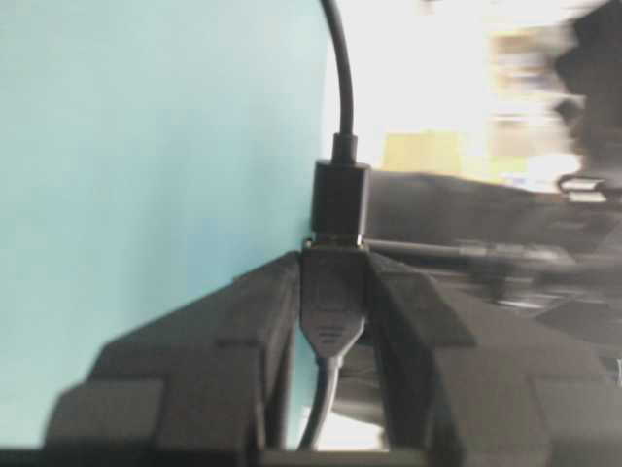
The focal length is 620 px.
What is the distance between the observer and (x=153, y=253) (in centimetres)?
33.1

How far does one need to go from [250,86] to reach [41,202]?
17.6cm

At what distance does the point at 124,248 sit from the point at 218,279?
7.9 cm

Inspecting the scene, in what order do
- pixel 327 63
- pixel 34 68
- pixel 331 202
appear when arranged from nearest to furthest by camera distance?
pixel 331 202 → pixel 34 68 → pixel 327 63

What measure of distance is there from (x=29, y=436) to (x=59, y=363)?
34mm

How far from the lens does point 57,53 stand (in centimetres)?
26.3

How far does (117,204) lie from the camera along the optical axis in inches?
12.01

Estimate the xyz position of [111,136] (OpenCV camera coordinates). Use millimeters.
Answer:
(-91, -44, 296)

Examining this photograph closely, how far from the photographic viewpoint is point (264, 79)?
41.5 cm

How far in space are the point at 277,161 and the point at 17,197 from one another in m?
0.208

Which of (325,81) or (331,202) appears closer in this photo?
(331,202)

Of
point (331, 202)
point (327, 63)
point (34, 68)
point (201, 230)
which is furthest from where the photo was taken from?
point (327, 63)

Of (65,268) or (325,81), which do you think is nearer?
(65,268)

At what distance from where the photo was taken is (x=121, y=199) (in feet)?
1.009

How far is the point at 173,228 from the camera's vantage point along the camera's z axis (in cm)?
34.2

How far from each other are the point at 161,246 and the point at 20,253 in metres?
0.087

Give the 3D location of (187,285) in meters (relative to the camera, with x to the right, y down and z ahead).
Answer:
(-0.065, 0.032, 0.356)

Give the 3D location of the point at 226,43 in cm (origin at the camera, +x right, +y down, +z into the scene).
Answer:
(-4.5, -11.3, 37.6)

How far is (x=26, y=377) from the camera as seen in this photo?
0.273m

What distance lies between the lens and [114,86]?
0.294m

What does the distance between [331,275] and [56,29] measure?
0.180 m

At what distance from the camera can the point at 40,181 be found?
26.2 centimetres

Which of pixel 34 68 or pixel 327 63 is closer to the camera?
pixel 34 68
